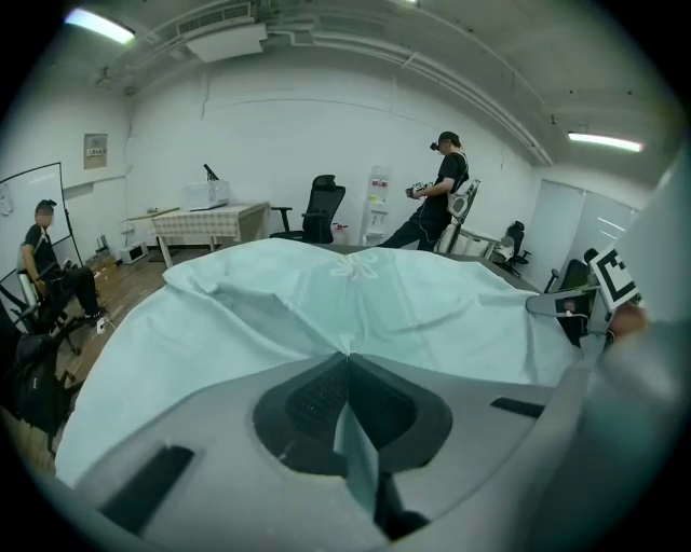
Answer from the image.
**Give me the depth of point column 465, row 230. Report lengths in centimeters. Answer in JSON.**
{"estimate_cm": 173.9}

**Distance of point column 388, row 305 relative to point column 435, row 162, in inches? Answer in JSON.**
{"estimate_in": 104.9}

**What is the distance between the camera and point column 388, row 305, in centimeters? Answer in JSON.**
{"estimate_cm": 32.1}

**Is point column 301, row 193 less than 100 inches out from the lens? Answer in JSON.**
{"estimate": true}

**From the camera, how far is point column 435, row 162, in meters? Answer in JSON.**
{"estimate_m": 1.956}

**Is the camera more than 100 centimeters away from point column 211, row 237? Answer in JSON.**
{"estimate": true}

